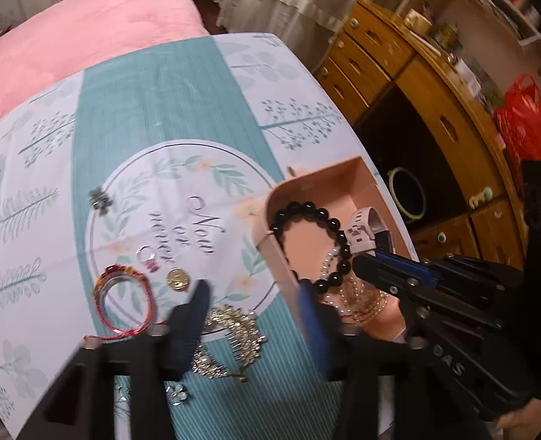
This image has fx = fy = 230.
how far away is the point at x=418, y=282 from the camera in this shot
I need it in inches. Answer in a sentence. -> The point at x=418, y=282 is at a depth of 4.4 inches.
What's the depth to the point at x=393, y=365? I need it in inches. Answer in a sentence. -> Along the camera's viewing axis, the point at x=393, y=365 is 2.5 inches out.
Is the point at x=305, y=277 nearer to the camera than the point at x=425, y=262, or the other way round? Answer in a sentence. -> Of the point at x=425, y=262 and the point at x=305, y=277, the lower depth value goes to the point at x=425, y=262.
